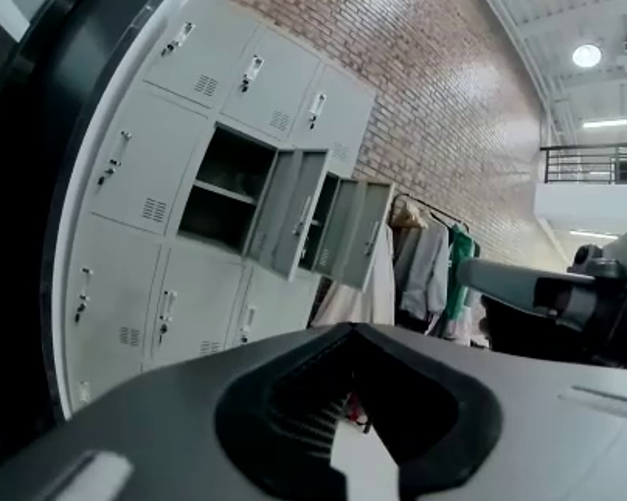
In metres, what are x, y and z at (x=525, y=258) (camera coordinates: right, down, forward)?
(4.000, 0.298, 3.428)

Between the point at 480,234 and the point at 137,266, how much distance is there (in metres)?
3.055

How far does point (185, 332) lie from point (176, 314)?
0.265ft

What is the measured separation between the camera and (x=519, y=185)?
9.245ft

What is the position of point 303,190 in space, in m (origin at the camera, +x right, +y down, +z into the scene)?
(-0.034, -0.186, 0.709)

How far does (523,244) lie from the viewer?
327.1cm

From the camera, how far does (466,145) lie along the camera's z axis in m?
1.967

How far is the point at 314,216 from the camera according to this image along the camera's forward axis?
40.92 inches

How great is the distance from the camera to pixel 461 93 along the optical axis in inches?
71.33

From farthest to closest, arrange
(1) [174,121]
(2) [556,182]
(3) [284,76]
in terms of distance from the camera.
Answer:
(2) [556,182]
(3) [284,76]
(1) [174,121]

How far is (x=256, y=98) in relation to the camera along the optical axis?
0.746 metres

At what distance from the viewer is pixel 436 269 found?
52.19 inches

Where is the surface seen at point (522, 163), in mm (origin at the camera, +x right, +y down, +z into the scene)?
(3467, -1365, 2794)

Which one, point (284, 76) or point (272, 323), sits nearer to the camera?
point (284, 76)

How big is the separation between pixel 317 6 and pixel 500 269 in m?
1.870

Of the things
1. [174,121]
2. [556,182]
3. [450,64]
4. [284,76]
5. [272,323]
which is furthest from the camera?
[556,182]

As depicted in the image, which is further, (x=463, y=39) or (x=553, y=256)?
(x=553, y=256)

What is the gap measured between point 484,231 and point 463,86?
177.5cm

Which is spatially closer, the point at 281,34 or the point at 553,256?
the point at 281,34

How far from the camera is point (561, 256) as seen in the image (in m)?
4.189

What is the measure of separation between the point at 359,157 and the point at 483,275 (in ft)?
4.833

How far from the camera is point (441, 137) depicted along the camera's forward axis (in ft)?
5.812

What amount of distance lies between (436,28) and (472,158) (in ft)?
4.829
